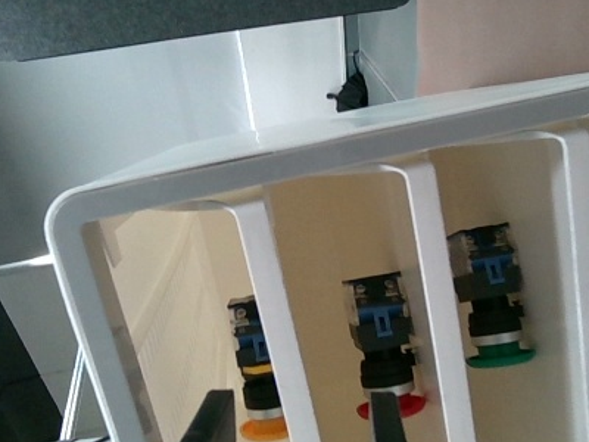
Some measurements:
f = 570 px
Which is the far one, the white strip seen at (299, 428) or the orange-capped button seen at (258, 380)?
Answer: the orange-capped button
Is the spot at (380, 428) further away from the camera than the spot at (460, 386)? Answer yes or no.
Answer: no
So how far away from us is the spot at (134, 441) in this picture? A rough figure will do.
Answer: roughly 22 centimeters
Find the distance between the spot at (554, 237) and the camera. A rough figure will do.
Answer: roughly 26 centimeters
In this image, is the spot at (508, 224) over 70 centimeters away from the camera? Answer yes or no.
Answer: no
